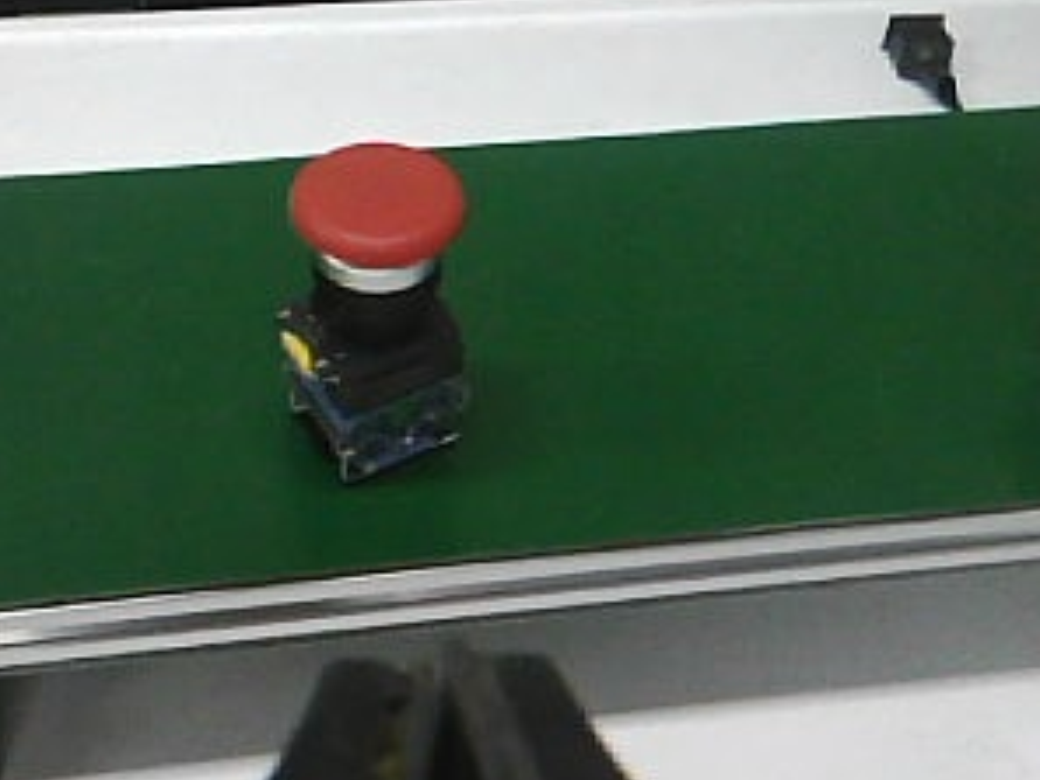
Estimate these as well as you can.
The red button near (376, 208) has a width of 35 mm.
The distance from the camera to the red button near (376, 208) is 353 mm.
